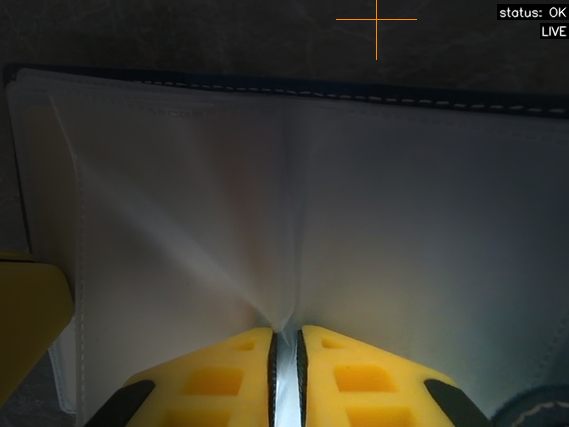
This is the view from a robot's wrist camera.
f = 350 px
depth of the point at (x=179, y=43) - 8.4 centimetres
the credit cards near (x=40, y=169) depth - 9.9 centimetres
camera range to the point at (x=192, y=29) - 8.2 centimetres
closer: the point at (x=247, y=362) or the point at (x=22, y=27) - the point at (x=247, y=362)
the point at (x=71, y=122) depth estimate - 9.0 centimetres
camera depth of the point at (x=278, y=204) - 8.4 centimetres
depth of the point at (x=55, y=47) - 9.6 centimetres
